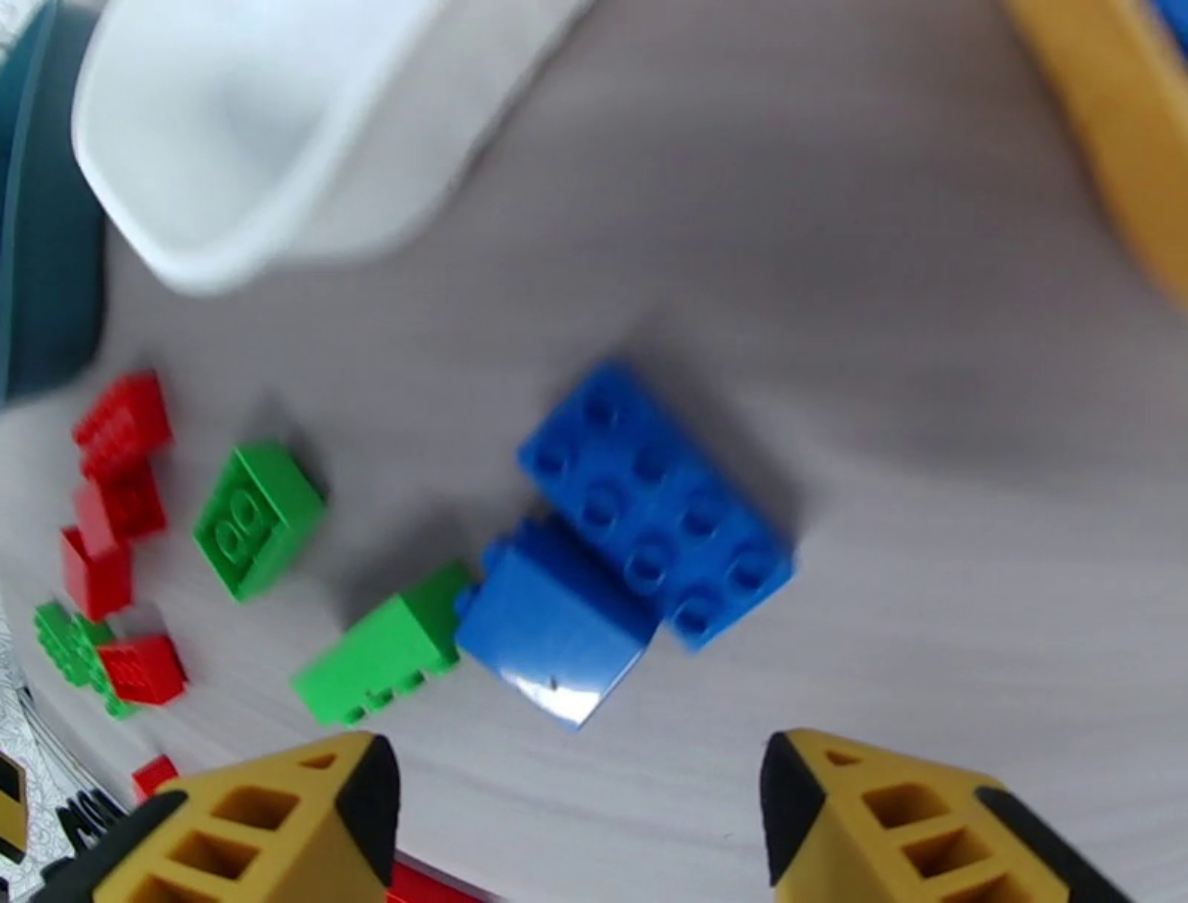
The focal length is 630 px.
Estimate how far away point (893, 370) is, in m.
0.133
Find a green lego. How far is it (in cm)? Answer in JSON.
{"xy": [262, 513], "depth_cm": 17.2}
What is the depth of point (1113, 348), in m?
0.111
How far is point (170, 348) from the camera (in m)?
0.207
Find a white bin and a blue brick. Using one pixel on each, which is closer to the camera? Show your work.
White bin: pixel (253, 135), depth ≈ 17.1 cm
Blue brick: pixel (617, 465), depth ≈ 13.5 cm
Compare the depths: 13.5 < 17.1
Closer: blue brick
